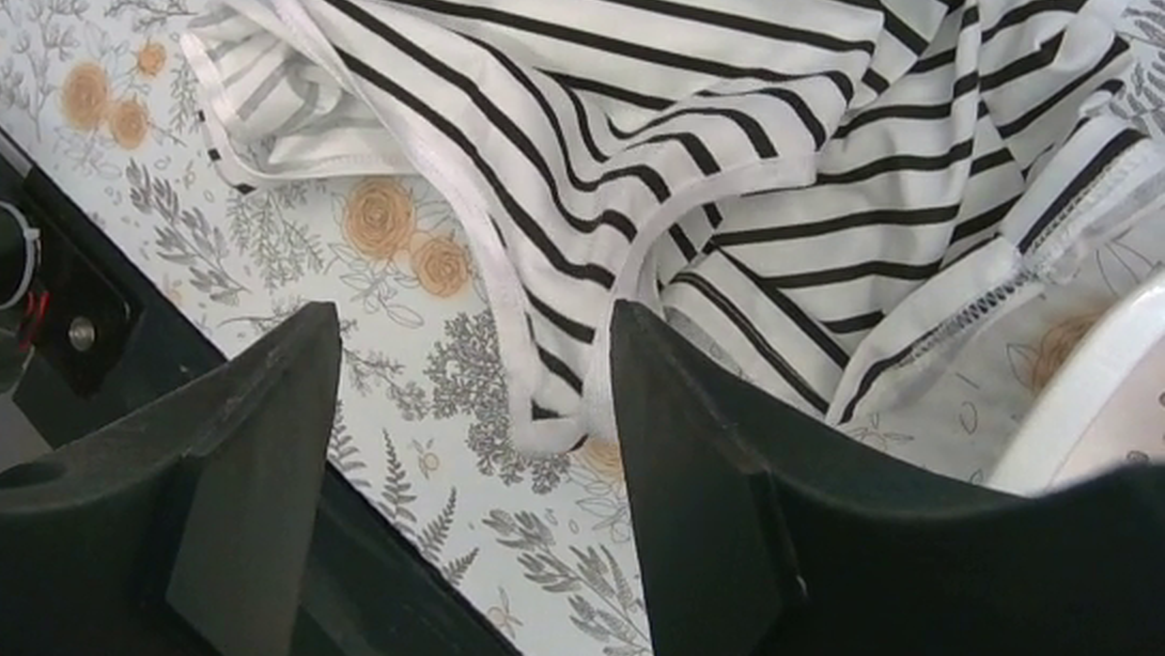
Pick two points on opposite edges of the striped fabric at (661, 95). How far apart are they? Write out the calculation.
Real size ≈ 33.1 cm
Edges: (212, 142), (1122, 48)
Apparent size = sqrt((1122 - 212)^2 + (142 - 48)^2) = 915 px
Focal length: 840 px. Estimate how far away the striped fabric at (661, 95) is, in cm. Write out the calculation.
Depth = focal length * real size / apparent size = 840 * 33.1 / 915 = 30.4 cm
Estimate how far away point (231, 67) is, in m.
0.359
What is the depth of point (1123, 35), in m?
0.276
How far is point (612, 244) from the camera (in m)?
0.265
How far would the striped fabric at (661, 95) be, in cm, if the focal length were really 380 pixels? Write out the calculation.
Depth = focal length * real size / apparent size = 380 * 33.1 / 915 = 13.7 cm
